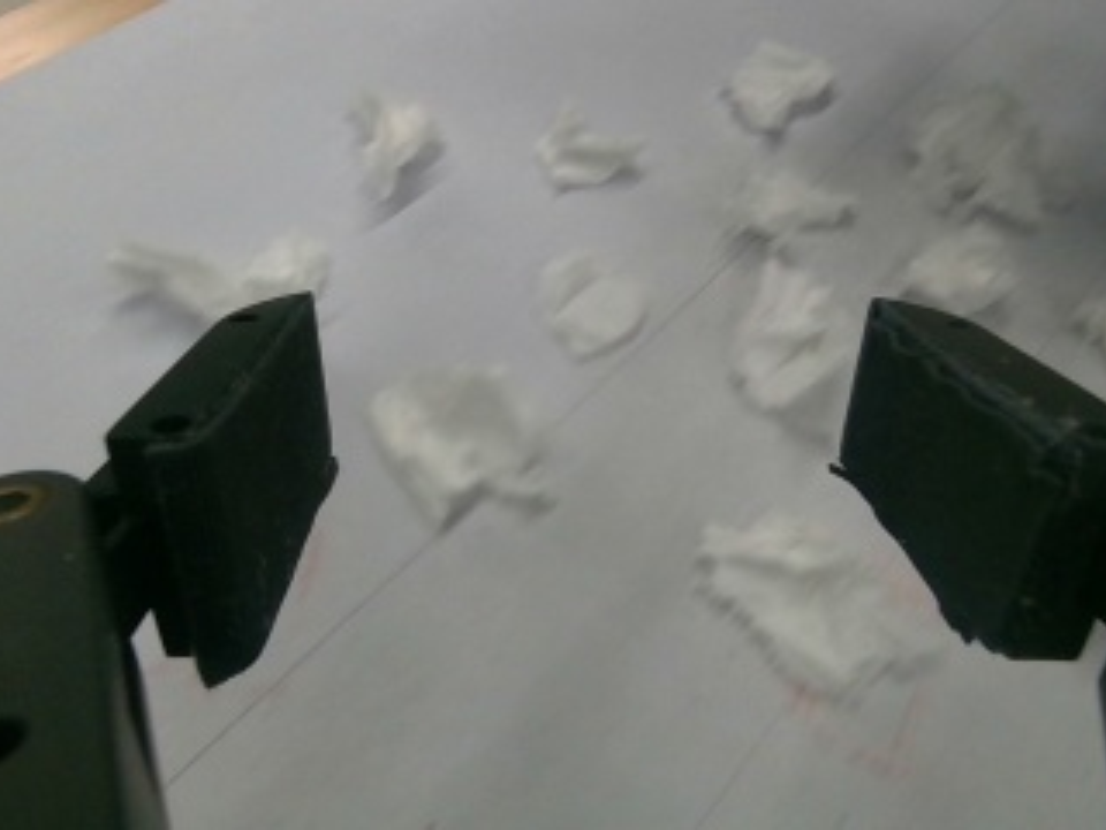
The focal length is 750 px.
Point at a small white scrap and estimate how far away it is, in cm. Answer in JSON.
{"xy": [589, 299], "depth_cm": 24.2}
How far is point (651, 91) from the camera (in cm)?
30.1
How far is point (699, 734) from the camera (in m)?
0.173
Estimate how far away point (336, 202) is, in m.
0.273
